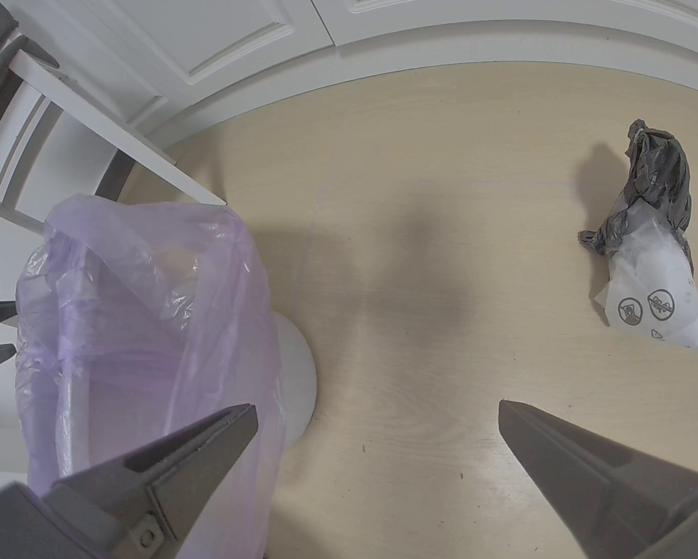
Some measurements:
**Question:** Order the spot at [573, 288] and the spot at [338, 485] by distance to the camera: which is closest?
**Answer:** the spot at [573, 288]

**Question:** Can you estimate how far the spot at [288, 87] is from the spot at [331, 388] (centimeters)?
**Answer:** approx. 56.4 cm

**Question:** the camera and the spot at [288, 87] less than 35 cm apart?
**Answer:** no

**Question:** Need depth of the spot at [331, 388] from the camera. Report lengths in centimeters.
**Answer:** approx. 28.2 cm

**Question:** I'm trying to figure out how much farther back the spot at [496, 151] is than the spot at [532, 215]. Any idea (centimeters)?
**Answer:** approx. 3.7 cm

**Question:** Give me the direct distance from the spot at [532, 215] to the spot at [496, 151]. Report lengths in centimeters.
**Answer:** approx. 9.9 cm

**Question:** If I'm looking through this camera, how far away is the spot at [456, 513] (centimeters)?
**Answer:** approx. 18.8 cm

